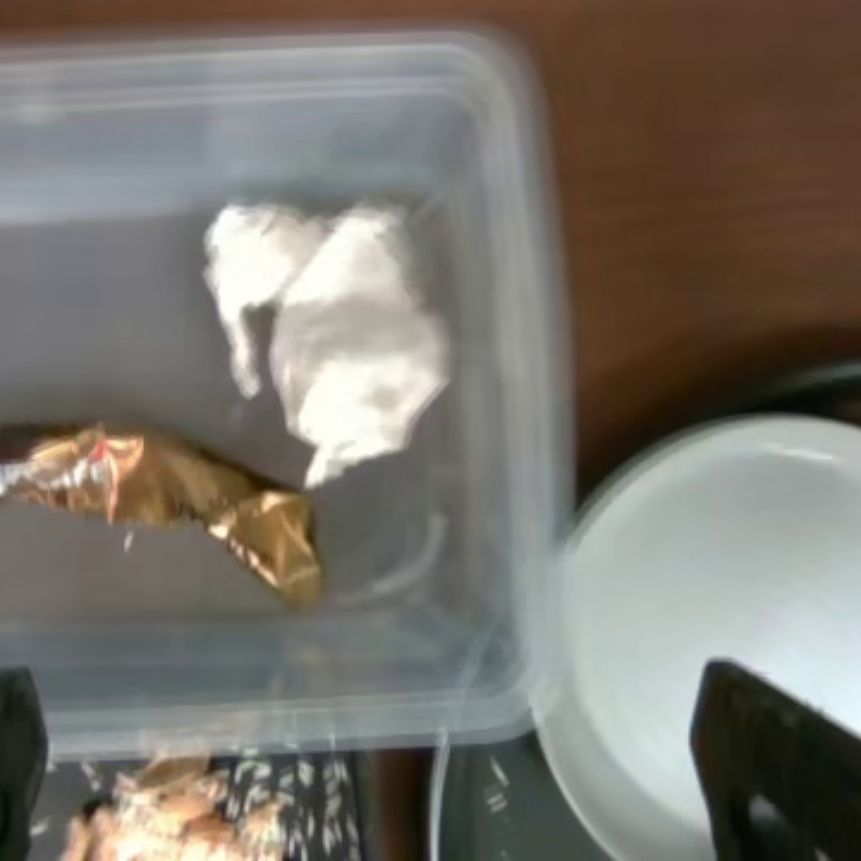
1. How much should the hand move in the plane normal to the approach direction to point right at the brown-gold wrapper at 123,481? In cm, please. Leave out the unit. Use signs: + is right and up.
(-9.0, -6.6)
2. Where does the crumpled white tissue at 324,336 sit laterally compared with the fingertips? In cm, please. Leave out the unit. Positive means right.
-1.7
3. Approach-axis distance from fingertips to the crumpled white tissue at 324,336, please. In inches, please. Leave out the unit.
7.2
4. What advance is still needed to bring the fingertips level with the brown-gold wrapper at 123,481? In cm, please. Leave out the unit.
17.1
